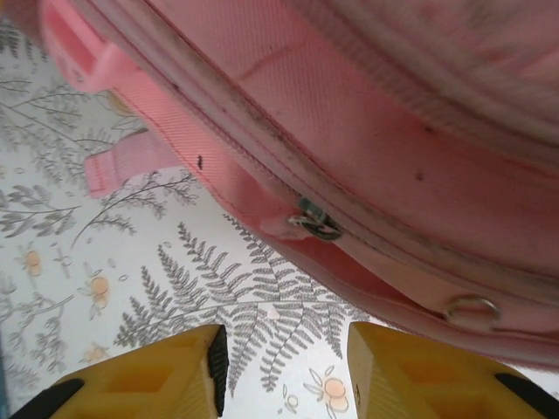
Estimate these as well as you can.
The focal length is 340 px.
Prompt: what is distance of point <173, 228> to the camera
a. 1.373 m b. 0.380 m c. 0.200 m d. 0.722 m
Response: c

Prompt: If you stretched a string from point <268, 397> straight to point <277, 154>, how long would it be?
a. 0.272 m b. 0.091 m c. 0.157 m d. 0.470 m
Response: c

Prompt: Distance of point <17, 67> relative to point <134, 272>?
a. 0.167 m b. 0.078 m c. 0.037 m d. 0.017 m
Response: a

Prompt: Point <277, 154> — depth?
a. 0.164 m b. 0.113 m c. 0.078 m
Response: c

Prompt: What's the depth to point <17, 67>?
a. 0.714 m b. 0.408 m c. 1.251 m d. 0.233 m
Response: d

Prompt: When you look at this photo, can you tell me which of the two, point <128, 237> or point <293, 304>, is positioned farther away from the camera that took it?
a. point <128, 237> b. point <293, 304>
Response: a

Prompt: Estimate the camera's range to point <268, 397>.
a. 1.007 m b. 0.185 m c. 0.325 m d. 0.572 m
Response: b

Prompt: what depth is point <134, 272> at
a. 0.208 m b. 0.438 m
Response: a

